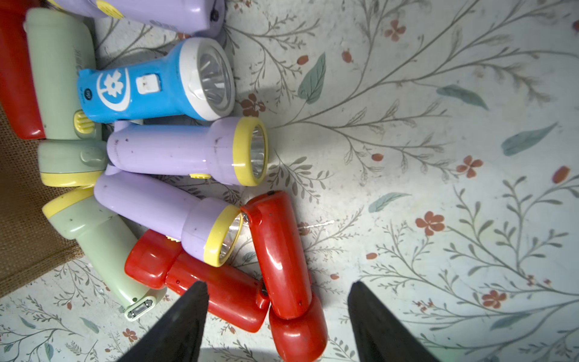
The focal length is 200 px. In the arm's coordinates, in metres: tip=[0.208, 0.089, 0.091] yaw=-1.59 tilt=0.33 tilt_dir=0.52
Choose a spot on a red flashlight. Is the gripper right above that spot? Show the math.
Red flashlight: pixel (276, 247)
Going straight down, the gripper lands at: (295, 235)
Error right in the image ≈ -0.013 m
Error up in the image ≈ -0.006 m
Image right, in the arm's axes = (cos(yaw), sin(yaw)) = (cos(-1.59), sin(-1.59)) = (-0.019, -1.000)
Image up, in the arm's axes = (-sin(yaw), cos(yaw)) = (1.000, -0.019)
Move = error right × image right + error up × image up = -0.013 × (-0.019, -1.000) + (-0.006) × (1.000, -0.019) = (-0.006, 0.013) m
Target = tip + move = (0.208, 0.089) + (-0.006, 0.013) = (0.202, 0.102) m
Distance to move = √((-0.006)² + 0.013²) = 0.014 m
Lined up (within 0.02 m)? 0.014 < 0.02, so yes
